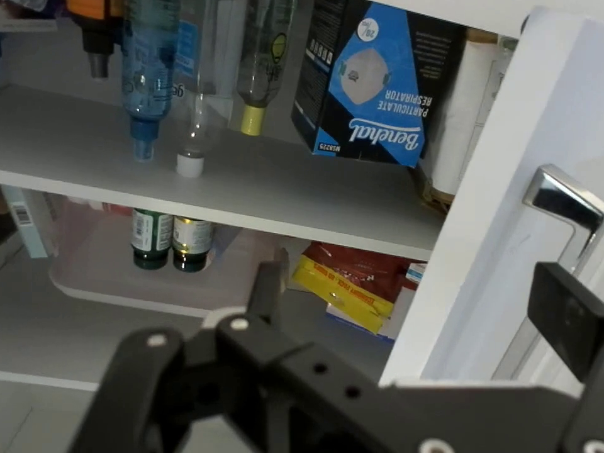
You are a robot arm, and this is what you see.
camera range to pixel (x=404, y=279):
0.61 meters
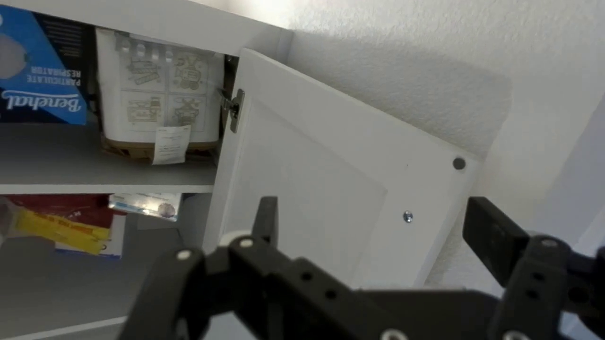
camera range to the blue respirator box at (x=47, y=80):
0.47 meters
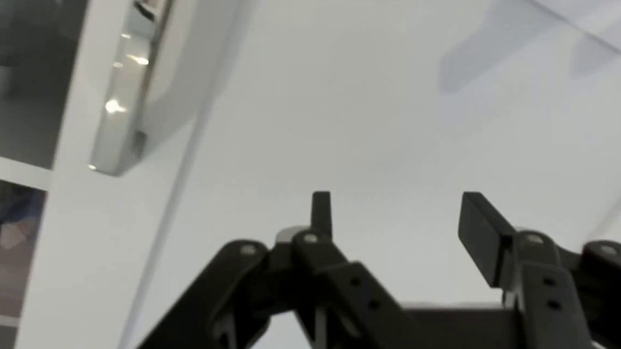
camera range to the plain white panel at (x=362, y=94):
0.22 meters
